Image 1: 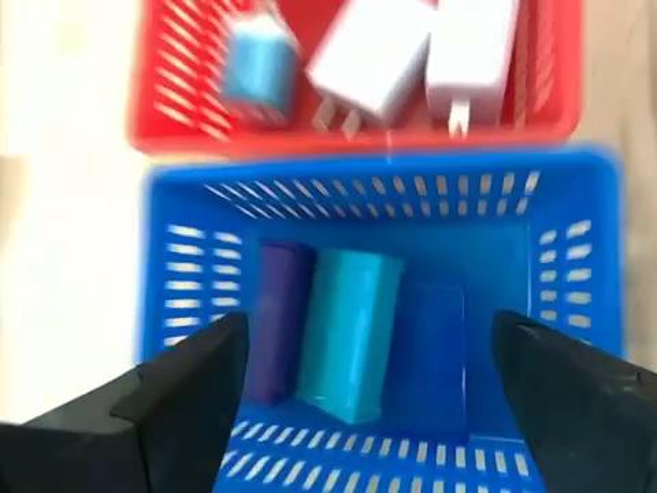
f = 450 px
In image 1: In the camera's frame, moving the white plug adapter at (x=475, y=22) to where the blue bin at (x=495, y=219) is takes 0.016 m to the right, 0.063 m down and 0.028 m forward.
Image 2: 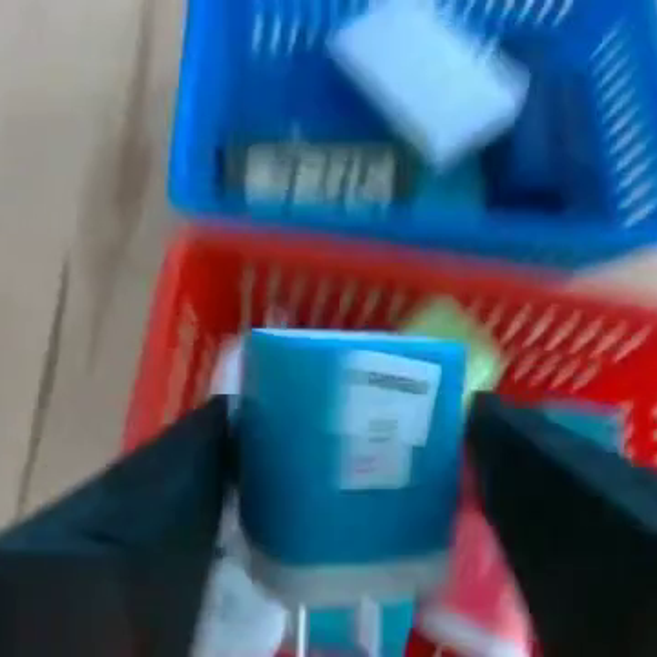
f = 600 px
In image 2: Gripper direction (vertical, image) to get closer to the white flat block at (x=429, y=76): up.
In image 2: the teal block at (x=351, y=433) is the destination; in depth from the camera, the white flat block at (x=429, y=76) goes closer
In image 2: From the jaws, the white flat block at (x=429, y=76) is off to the right as seen in the photo.
